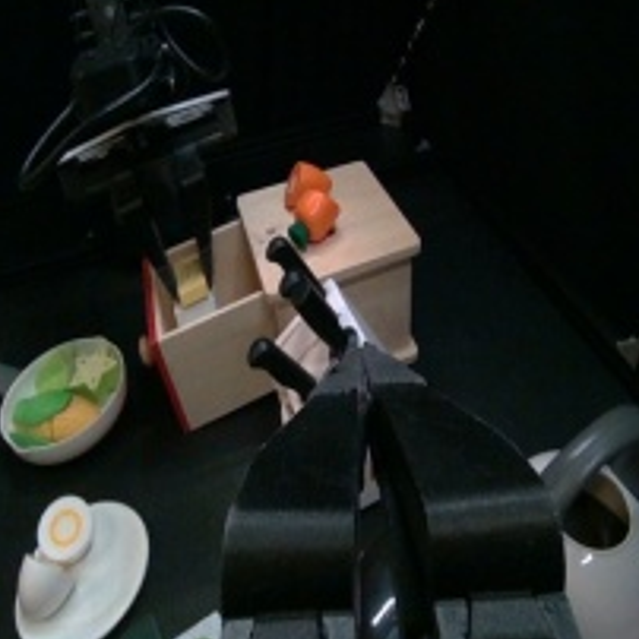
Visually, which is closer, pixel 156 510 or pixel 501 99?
pixel 156 510

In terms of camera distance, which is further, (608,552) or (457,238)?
(457,238)

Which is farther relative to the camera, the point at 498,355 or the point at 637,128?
the point at 498,355

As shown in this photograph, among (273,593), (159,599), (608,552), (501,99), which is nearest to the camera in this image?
(273,593)

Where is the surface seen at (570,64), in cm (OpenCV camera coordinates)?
(28.3, -21.5, 54.1)

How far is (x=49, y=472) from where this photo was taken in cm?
50.2

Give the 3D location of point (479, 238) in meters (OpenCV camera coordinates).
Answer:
(0.233, -0.088, 0.715)

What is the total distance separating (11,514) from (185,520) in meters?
0.169

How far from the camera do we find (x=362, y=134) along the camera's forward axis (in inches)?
40.18

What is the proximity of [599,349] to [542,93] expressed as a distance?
0.803 feet

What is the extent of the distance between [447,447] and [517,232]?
2.140 feet

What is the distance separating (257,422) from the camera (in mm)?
519

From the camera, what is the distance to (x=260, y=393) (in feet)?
1.745

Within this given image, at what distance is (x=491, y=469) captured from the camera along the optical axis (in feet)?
0.279

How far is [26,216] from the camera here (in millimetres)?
891

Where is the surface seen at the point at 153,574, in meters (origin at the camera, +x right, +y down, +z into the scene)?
(-0.138, 0.159, 0.419)

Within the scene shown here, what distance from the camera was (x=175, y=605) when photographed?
399mm

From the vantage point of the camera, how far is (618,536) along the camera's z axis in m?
0.347

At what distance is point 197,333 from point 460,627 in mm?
418

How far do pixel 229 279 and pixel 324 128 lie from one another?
0.531 metres

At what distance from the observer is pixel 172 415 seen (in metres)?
0.537

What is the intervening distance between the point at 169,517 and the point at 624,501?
37.2 cm

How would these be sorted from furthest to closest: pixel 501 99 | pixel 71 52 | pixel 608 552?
pixel 71 52, pixel 501 99, pixel 608 552
